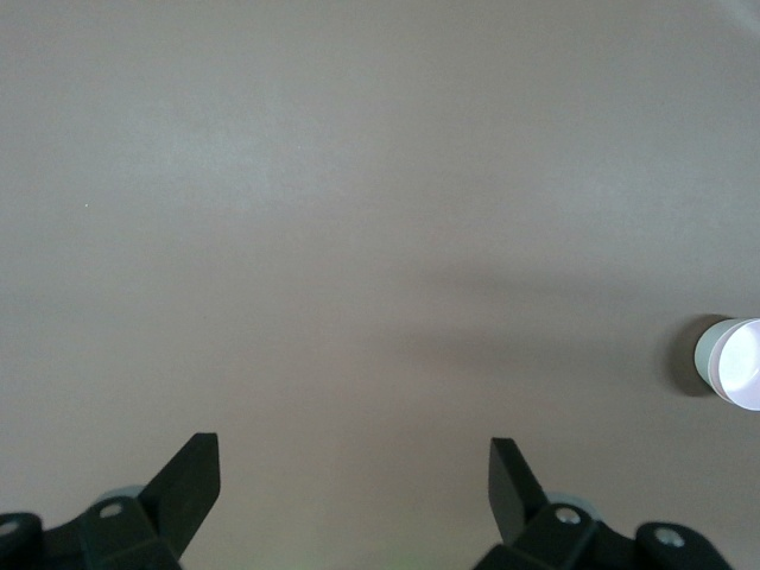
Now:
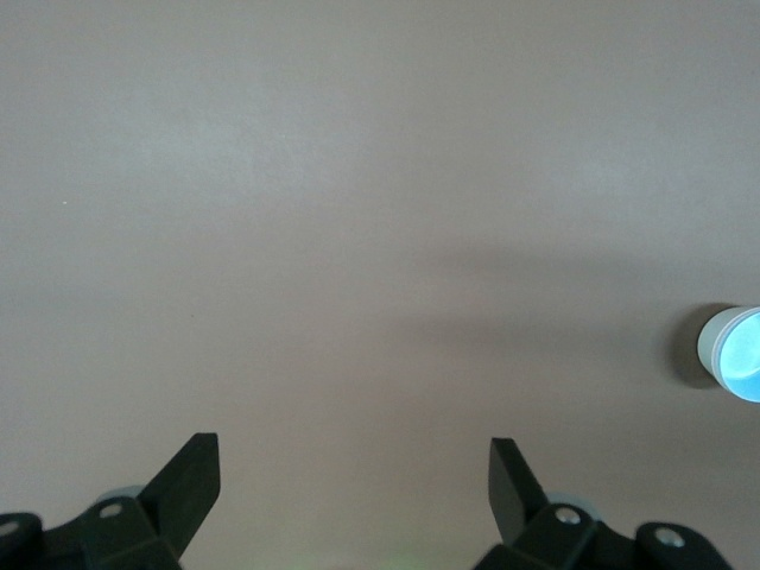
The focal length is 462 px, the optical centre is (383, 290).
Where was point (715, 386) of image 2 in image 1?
[712, 395]
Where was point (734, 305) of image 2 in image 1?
[729, 317]
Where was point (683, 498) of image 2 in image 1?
[680, 506]
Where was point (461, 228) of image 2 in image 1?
[467, 238]
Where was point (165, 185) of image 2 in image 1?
[184, 191]
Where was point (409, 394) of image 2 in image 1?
[413, 399]
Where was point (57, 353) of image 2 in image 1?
[72, 352]
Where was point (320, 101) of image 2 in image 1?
[334, 114]
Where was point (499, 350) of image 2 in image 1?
[502, 357]
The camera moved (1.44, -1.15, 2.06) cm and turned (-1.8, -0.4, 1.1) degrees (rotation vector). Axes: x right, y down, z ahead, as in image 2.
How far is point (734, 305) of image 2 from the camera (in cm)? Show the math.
In image 1: (729, 317)
Lens distortion: small
Corrected for the turn = (729, 317) rotated by (1.8, 0.4, -1.1) degrees = (734, 296)
Parallax in y = 296 - 305 = -9 px, too small to triangulate
Estimated depth ≈ 60.3 cm
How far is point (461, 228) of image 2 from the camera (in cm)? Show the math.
In image 1: (467, 238)
Lens distortion: small
Corrected for the turn = (467, 238) rotated by (1.8, 0.4, -1.1) degrees = (470, 222)
Parallax in x = 470 - 461 = 9 px, too small to triangulate
Estimated depth ≈ 58.1 cm
